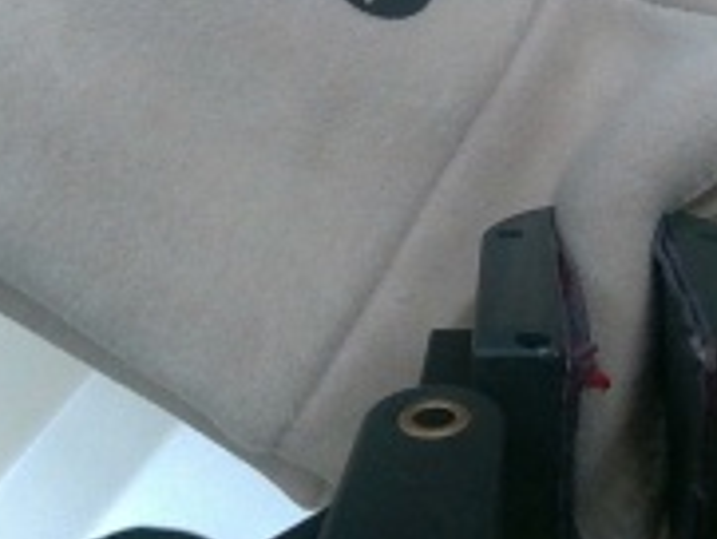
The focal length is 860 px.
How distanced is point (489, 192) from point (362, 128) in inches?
0.85

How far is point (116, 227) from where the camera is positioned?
11.6cm

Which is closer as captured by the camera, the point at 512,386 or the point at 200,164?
the point at 512,386

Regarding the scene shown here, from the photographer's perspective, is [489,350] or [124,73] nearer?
[489,350]

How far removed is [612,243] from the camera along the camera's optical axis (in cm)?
9.8

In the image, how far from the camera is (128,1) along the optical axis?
0.132m

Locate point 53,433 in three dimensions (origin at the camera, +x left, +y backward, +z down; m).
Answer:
(0.115, -0.363, 0.064)

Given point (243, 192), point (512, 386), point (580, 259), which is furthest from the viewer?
point (243, 192)

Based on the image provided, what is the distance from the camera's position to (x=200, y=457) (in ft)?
1.085

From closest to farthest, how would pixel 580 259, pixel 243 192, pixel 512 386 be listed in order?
1. pixel 512 386
2. pixel 580 259
3. pixel 243 192

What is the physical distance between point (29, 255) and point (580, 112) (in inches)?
2.94

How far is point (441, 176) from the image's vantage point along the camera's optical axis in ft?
0.388

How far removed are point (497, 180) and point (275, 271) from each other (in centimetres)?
3.2

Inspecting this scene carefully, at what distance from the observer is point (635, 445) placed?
0.287 ft

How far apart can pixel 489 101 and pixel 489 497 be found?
0.250 feet

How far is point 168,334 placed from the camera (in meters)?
0.110

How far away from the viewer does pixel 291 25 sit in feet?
0.443

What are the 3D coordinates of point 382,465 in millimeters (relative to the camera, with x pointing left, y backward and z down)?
(-2, -66, 15)

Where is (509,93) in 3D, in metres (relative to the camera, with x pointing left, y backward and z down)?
(-0.022, -0.125, -0.026)

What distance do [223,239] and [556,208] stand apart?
0.043 meters

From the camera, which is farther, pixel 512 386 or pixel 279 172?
pixel 279 172

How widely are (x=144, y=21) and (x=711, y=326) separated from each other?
0.094m

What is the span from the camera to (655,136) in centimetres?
10.6
